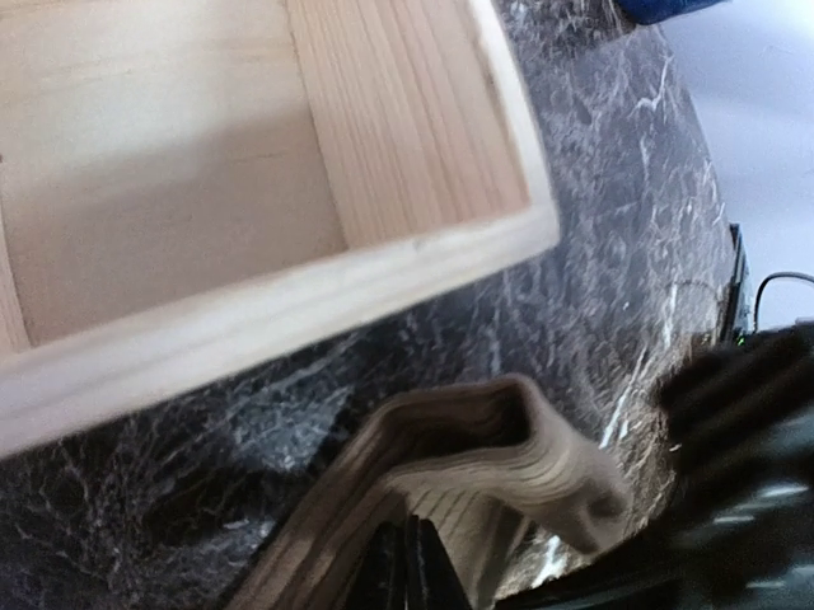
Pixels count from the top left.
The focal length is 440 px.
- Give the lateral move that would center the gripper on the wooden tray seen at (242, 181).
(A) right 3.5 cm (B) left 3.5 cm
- B
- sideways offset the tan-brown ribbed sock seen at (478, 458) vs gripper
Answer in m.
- right 0.017 m
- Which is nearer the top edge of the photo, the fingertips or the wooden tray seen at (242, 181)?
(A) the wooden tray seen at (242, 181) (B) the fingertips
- A
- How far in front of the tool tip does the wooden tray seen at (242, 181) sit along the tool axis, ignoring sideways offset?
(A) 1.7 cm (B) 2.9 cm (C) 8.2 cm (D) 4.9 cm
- B
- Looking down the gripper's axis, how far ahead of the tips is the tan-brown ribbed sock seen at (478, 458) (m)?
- 0.011 m
